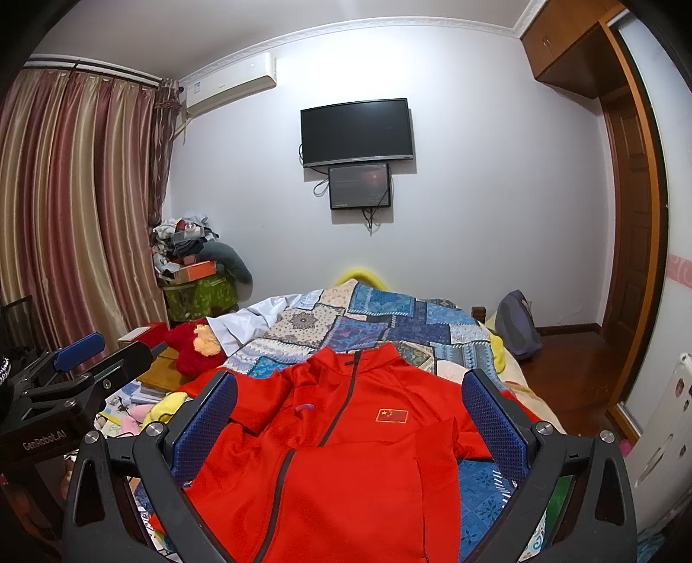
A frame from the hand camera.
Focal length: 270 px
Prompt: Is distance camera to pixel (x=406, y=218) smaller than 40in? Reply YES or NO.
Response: NO

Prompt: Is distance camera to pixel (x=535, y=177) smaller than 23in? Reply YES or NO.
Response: NO

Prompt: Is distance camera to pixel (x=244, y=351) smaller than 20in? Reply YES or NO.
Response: NO

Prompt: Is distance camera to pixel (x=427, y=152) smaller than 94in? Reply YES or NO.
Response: YES

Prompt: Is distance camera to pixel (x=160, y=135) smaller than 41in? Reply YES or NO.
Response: NO

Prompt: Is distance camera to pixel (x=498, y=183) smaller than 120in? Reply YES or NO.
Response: YES

